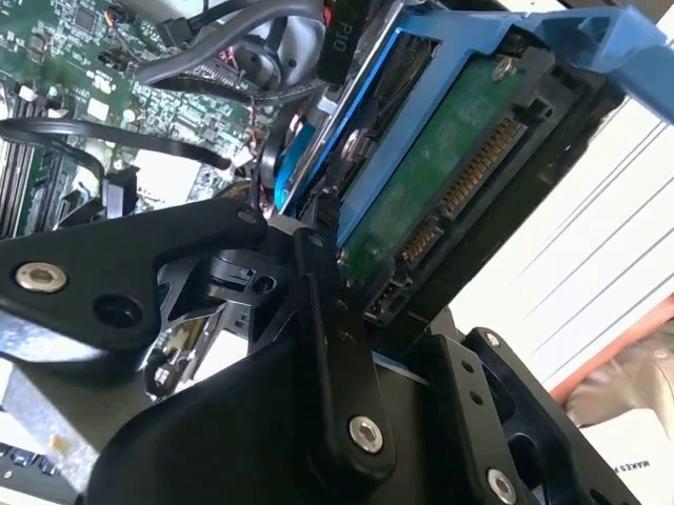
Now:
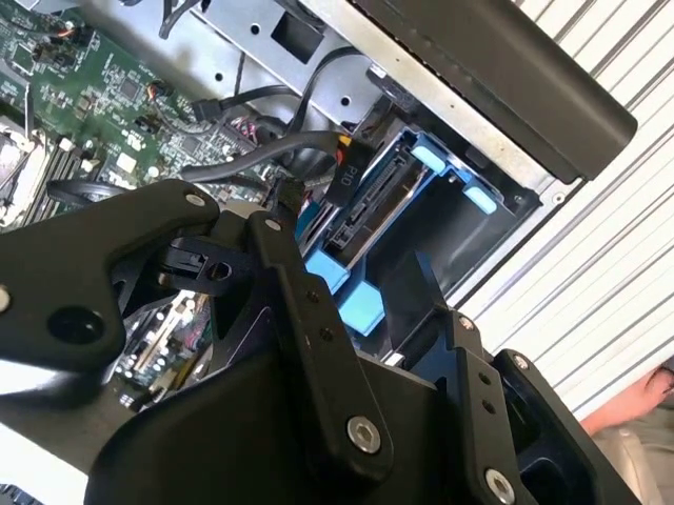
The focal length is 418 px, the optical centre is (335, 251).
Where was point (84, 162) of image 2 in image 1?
[51, 111]
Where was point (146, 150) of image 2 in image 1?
[118, 92]
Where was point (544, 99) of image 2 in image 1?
out of view
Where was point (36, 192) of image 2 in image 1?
[6, 155]
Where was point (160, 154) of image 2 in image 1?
[133, 94]
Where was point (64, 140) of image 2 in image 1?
[24, 89]
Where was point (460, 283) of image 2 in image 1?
hidden
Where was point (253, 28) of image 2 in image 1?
out of view
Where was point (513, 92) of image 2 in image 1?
out of view
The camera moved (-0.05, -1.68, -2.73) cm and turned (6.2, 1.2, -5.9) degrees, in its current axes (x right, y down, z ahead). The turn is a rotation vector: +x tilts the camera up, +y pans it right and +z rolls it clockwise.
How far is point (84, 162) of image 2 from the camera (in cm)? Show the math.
In image 1: (51, 111)
Lens distortion: small
Corrected for the turn = (51, 111) rotated by (-6.2, -1.2, 5.9) degrees = (61, 130)
Disparity in y = 130 - 162 = -32 px
Pixels from centre = 130 - 251 = -121 px
Depth = (focal length * move down - pixels from centre * move ahead) / disparity = (418 * (-1.68) - (-121) * (-2.73)) / (-32) = (-702.24 - 330.33) / (-32) = -1032.57 / (-32) = 32.3 cm
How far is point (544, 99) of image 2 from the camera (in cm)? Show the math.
In image 1: out of view, so can't triangulate
Estimated depth: about 16.1 cm
